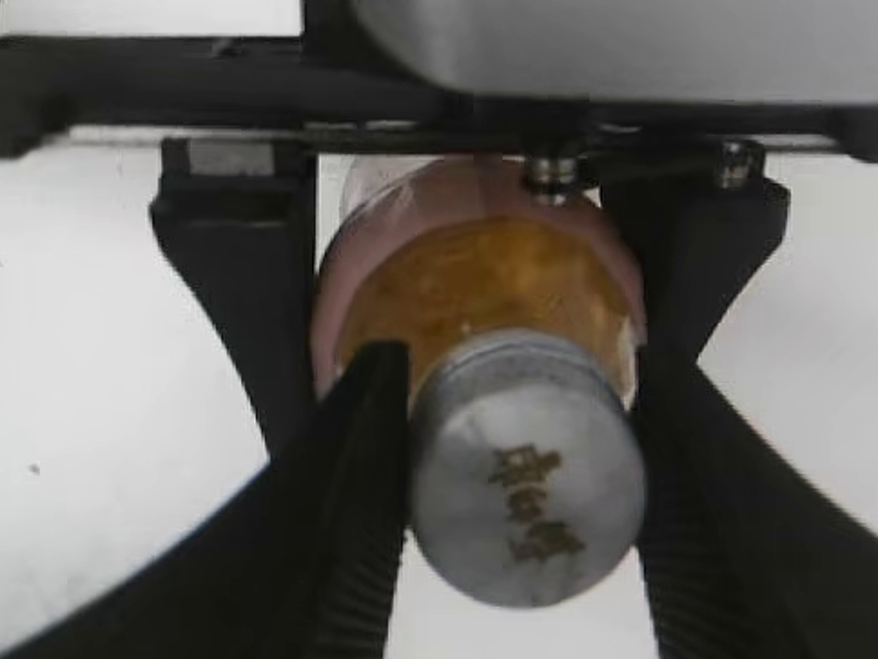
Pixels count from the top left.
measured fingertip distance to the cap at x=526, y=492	23 mm.
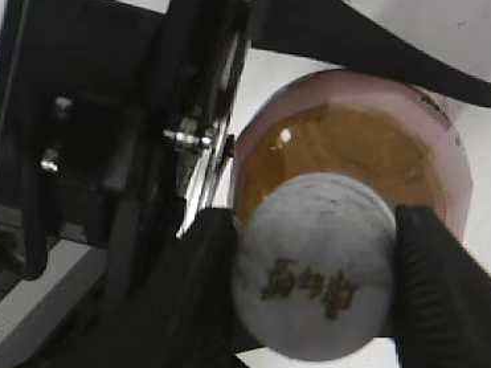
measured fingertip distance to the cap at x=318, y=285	17 mm.
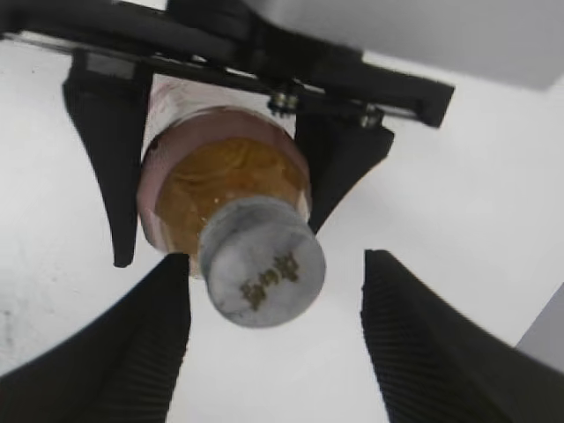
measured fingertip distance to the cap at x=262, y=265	31 mm.
